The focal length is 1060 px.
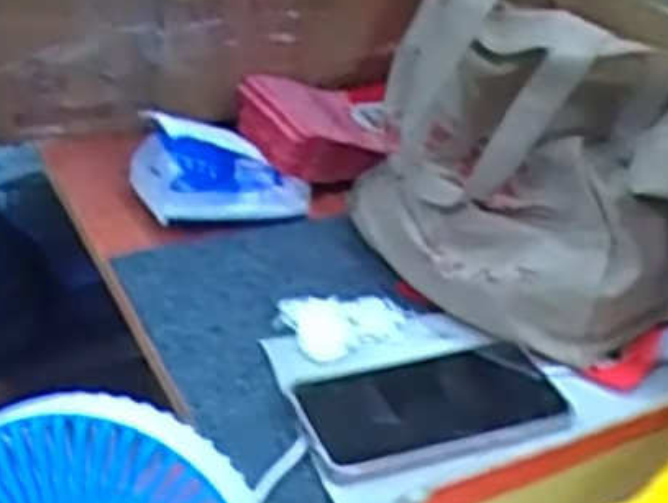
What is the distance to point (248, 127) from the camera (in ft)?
3.138

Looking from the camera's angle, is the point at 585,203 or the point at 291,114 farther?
the point at 291,114

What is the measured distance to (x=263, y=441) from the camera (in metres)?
0.601

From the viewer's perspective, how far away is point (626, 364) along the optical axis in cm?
67.6

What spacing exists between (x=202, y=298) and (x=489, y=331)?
0.197 metres

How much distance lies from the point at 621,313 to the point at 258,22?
42.5cm

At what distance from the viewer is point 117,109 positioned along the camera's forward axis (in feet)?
2.975

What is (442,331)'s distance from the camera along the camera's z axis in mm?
698

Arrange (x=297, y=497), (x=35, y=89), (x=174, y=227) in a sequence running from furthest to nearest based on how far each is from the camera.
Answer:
(x=35, y=89), (x=174, y=227), (x=297, y=497)

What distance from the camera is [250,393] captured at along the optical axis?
633mm

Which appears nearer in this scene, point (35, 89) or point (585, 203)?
point (585, 203)

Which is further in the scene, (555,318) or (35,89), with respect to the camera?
(35,89)

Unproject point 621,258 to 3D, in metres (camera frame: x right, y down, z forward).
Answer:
(0.181, 0.005, 0.673)

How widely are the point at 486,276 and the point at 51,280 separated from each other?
1.817 feet

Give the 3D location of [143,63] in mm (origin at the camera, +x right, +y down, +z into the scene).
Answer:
(-160, -157, 893)

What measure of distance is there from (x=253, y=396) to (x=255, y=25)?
408mm

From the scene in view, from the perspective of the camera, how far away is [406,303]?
734mm

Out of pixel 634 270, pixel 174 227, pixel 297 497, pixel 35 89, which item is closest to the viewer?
pixel 297 497

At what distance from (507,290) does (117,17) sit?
424mm

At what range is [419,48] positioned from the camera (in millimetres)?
722

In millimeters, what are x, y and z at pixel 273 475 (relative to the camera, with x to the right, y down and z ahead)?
(-33, 122, 571)

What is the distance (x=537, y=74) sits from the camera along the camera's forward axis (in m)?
0.661

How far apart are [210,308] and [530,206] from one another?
0.733 ft
